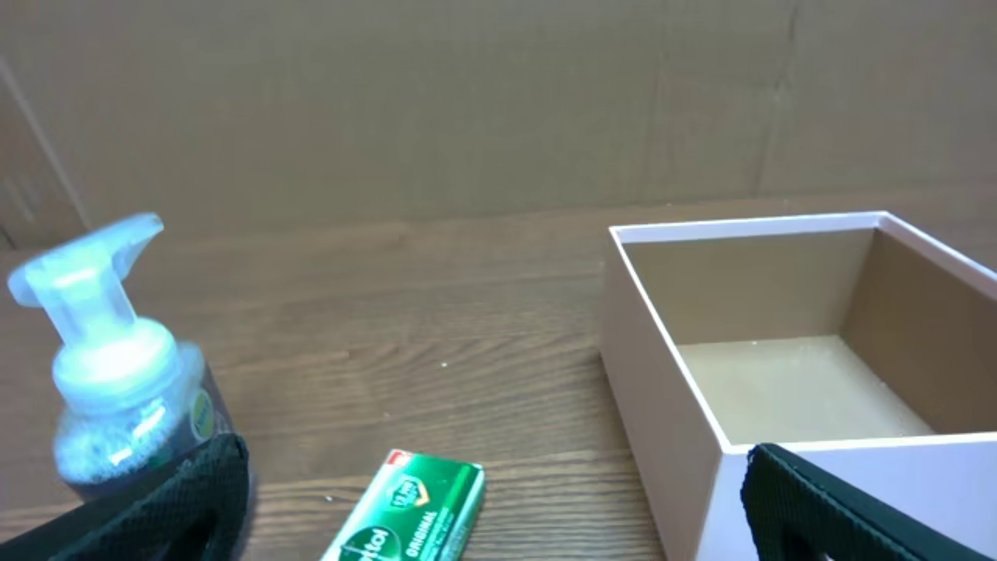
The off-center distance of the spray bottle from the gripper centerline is 147 millimeters to the left.
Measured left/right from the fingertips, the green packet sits 41 millimeters to the left.
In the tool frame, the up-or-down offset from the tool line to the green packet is 134 millimeters down.
